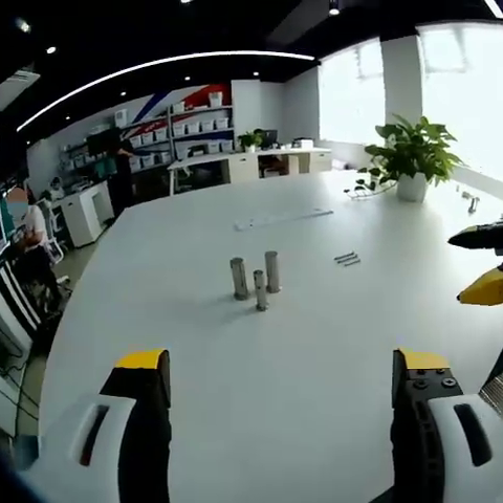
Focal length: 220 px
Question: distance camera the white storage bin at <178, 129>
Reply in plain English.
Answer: In this image, the depth of the white storage bin at <178, 129> is roughly 4321 mm.

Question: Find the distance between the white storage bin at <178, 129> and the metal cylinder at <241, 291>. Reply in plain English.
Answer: The actual distance between the white storage bin at <178, 129> and the metal cylinder at <241, 291> is close to 5515 mm.

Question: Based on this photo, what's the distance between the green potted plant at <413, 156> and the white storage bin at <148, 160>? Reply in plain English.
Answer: A straight line from the green potted plant at <413, 156> to the white storage bin at <148, 160> would be 5508 mm long.

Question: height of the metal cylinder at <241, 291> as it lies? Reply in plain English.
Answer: As it sits, the metal cylinder at <241, 291> is 63 mm tall.

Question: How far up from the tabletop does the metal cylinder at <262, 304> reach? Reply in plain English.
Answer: In this pose, the height of the metal cylinder at <262, 304> is 60 mm.

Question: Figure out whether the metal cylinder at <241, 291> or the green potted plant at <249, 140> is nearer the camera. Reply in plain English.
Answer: Out of the green potted plant at <249, 140> and the metal cylinder at <241, 291>, closest to the camera is the metal cylinder.

